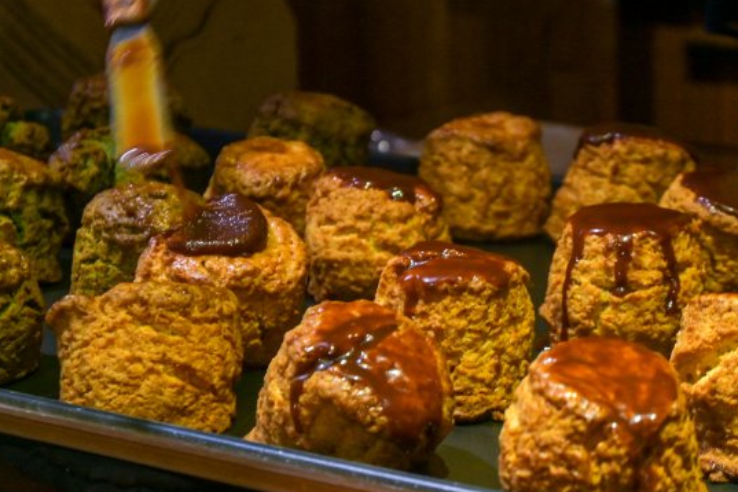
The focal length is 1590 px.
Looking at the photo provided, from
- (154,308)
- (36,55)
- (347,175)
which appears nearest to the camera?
(154,308)

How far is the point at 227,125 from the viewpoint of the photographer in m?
4.59

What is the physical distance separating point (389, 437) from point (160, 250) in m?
0.70

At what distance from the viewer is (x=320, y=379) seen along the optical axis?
181cm

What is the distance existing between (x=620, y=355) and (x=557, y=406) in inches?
4.2

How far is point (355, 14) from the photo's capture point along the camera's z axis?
533 cm

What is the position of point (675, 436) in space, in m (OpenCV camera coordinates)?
(0.32, 0.20, 1.65)

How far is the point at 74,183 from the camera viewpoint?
9.75ft

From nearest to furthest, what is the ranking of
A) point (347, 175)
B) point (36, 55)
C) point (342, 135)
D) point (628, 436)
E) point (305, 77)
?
point (628, 436), point (347, 175), point (342, 135), point (36, 55), point (305, 77)

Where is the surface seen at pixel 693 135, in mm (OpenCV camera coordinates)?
(1149, -392, 5594)

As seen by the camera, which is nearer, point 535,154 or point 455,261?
point 455,261

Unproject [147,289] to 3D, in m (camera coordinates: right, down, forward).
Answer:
(-0.28, 0.06, 2.05)

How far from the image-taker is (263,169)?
9.57 ft

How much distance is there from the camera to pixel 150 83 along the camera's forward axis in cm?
191

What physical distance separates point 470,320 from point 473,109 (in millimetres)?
4028

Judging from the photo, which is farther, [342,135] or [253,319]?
[342,135]

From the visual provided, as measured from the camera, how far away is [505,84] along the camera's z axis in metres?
6.24

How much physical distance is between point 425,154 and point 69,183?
2.30ft

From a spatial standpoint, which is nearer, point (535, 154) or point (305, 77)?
point (535, 154)

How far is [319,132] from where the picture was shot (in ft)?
10.8

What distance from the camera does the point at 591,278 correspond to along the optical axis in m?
2.31

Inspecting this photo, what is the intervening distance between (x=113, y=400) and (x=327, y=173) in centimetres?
81

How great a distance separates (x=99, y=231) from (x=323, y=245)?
1.20ft
